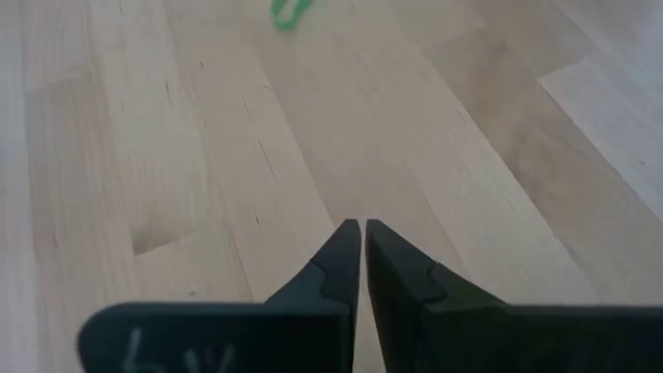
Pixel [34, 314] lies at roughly 15.3cm from the camera.
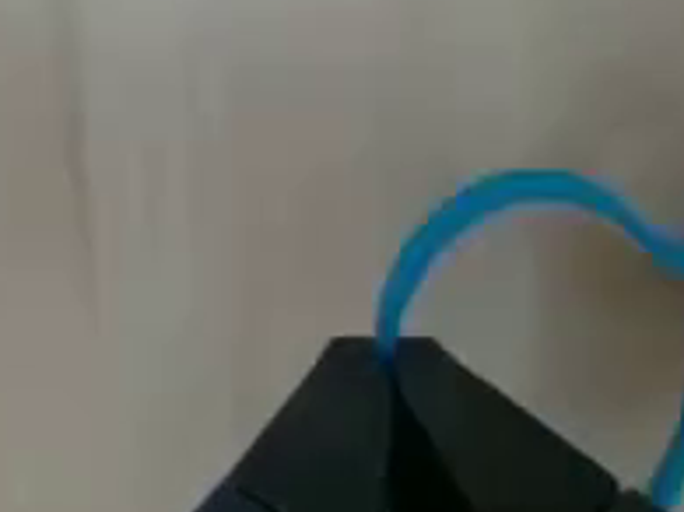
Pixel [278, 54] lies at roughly 10.9cm from the camera.
